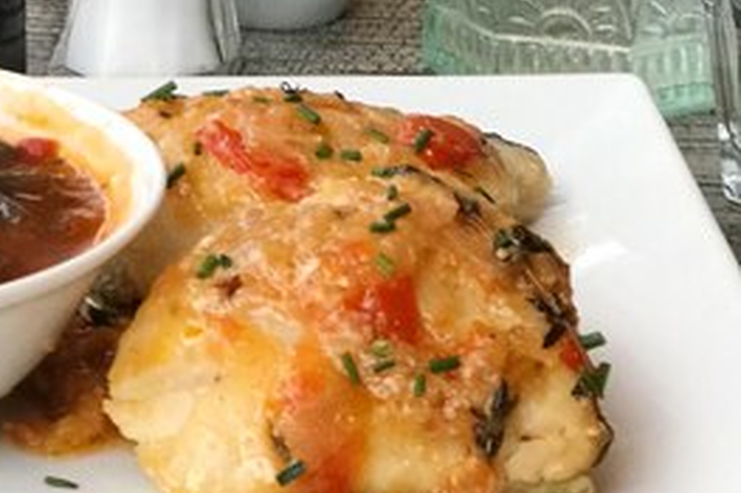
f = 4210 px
What's the depth of the baked fish fillet at (362,364) in this frame (inches)? Just the number.
38.1
Could you estimate how far the spot at (162,342) is from the camera (inches)? Just the number.
38.8
What's the spatial distance between the spot at (192,387) and the baked fish fillet at (362,364) (inches)? Just the number.
1.6
Report the depth value at the spot at (192,387). Answer in inches. Just the number.
38.4
How far is the spot at (517,263) from where the picture was taken (inches)? Just the number.
39.5
What's the range from the camera to the spot at (576,187) (inches)? Just the number.
45.0
